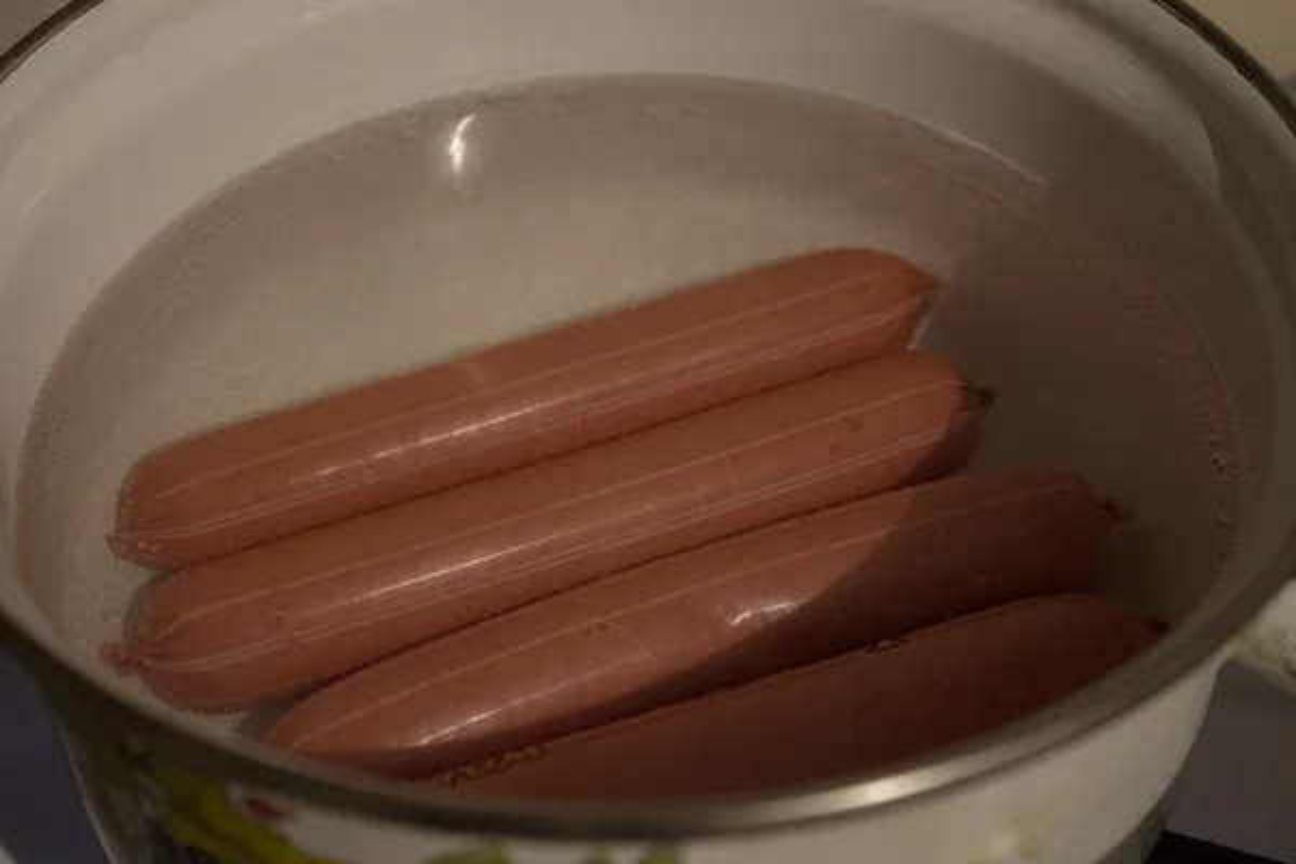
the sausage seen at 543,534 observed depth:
30.7 cm.
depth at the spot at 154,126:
32.8 cm.
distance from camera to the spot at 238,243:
34.9 cm.
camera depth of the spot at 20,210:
30.5 cm.
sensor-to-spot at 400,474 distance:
31.7 cm.
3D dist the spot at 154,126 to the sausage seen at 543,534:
8.9 cm.
